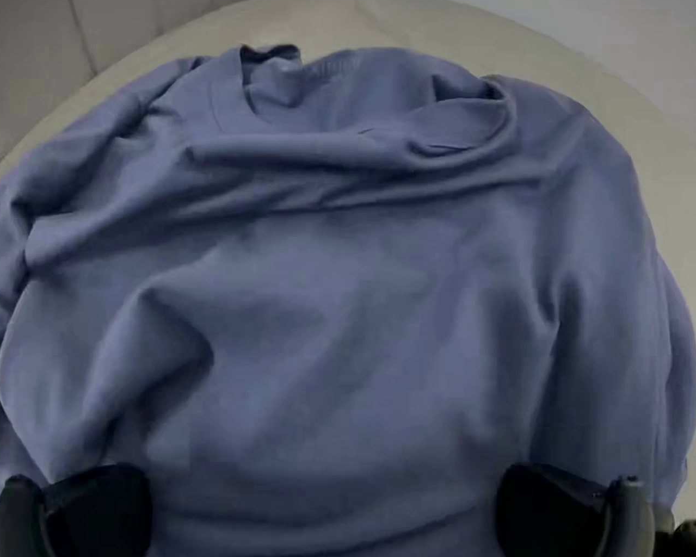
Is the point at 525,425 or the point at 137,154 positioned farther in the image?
the point at 137,154

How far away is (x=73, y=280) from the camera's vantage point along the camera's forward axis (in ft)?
0.267

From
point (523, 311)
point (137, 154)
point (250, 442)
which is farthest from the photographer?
point (137, 154)

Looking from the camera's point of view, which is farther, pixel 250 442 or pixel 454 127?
pixel 454 127

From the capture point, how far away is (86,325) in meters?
0.076

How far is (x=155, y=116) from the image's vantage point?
4.80 inches

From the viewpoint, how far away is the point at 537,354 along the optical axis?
78mm

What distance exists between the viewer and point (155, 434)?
0.209 ft

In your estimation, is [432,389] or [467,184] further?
[467,184]

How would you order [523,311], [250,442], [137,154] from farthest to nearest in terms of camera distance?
[137,154] → [523,311] → [250,442]

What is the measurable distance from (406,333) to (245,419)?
0.146 ft

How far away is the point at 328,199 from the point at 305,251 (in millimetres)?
22

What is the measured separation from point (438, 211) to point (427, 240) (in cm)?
1.5

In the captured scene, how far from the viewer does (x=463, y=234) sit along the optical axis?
94 millimetres

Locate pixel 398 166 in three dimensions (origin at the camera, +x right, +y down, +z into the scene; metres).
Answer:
(0.016, -0.036, 0.096)

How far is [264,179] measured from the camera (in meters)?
0.093

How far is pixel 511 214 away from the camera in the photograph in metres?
0.099

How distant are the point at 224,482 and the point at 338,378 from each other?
4.0 centimetres

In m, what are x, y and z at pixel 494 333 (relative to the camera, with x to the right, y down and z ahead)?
(0.041, 0.014, 0.080)

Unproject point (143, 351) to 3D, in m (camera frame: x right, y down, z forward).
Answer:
(-0.051, 0.017, 0.064)

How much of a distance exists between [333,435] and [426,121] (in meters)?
0.113

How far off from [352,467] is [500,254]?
0.075m

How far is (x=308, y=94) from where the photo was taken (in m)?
0.132
